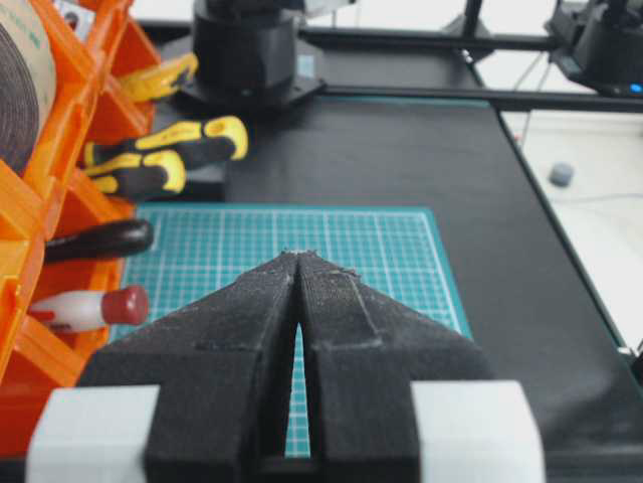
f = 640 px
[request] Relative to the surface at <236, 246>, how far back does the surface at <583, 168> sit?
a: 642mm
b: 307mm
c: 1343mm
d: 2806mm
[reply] c
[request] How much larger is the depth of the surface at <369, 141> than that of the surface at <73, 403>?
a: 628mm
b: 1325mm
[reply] a
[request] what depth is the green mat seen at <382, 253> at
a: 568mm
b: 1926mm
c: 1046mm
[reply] a
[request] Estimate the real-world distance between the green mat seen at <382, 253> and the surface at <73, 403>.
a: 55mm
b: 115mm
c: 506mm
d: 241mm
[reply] c
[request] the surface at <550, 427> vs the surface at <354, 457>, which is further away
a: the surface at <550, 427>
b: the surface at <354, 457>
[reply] a
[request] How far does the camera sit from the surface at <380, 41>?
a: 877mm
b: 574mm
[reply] a
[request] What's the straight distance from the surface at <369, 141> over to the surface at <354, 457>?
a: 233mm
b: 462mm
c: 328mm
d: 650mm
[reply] d
